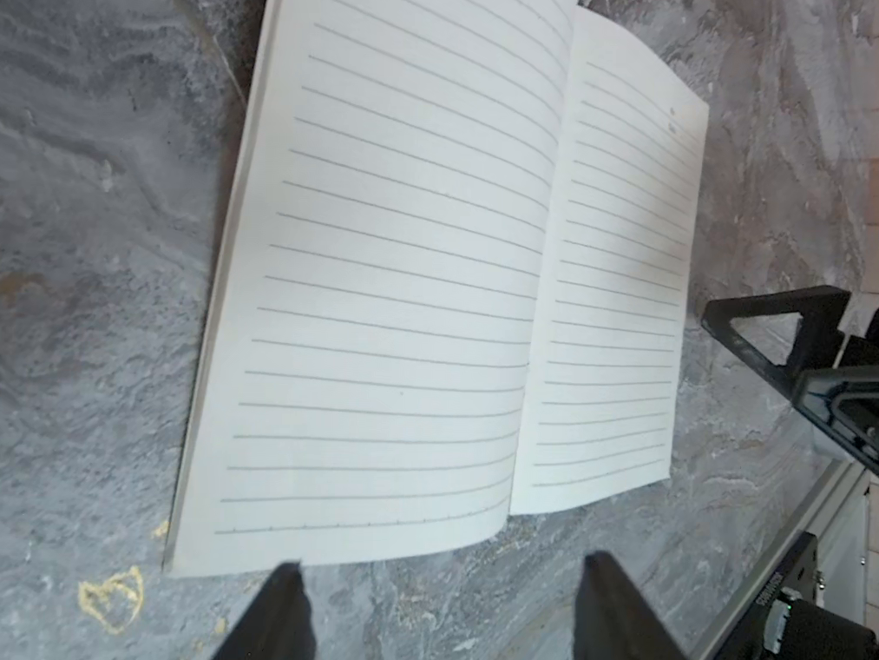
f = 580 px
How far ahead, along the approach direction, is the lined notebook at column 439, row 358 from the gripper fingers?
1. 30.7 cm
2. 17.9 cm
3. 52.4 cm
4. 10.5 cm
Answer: 4
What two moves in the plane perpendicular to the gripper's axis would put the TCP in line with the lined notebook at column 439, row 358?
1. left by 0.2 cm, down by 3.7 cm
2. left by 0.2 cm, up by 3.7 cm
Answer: 1
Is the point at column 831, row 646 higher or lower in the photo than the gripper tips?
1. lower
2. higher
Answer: 1
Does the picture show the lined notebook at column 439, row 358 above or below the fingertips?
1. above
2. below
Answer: 1
